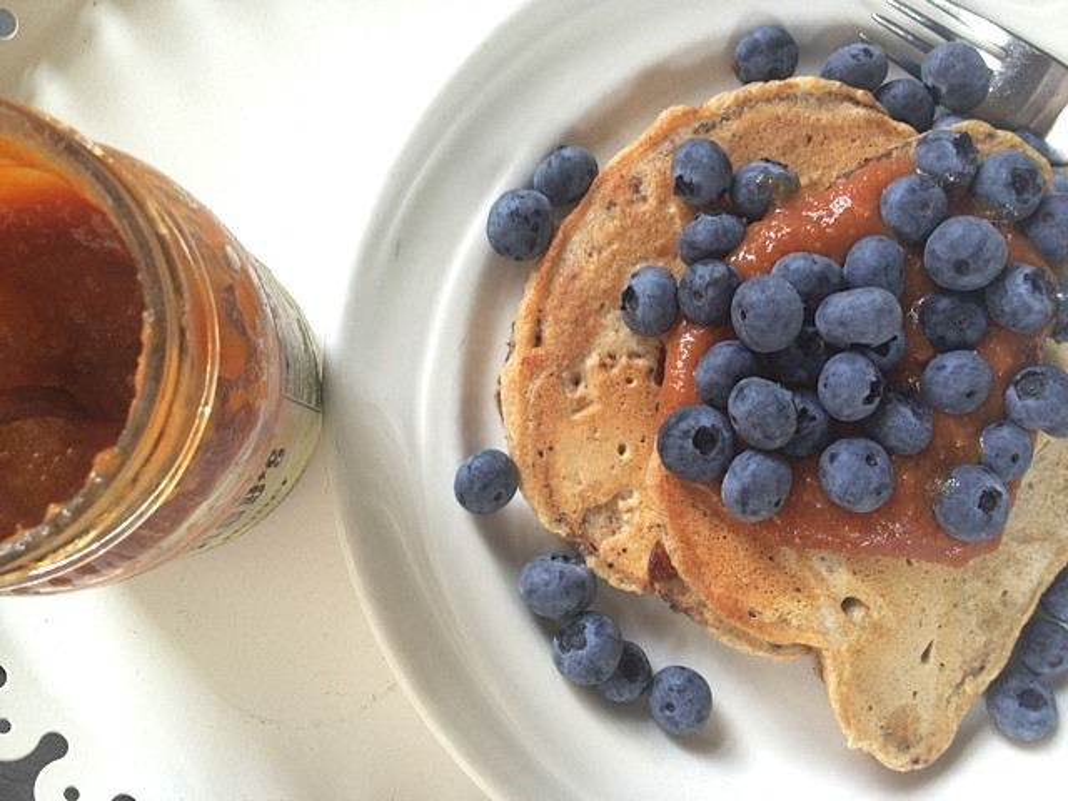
- The orange fruit spread located at column 950, row 433 — how wide is it in reality? No need to be exact. Say it as you would aloud.
- Seven centimetres
- I'm curious how wide the pancake located at column 619, row 367 is. No need to be exact. Say it as you would aloud.
- Nine centimetres
- Tell me the actual length of the blueberry cluster located at column 608, row 648. No need to be exact. Say it as you would aloud.
- Four centimetres
- Does the single blueberry located at column 695, row 443 fit in 2.8 centimetres of space side to side? Yes or no?
- Yes
- Tell me if the blueberry located at column 965, row 252 would slide into a 3 centimetres opening without touching the sides. Yes or no?
- Yes
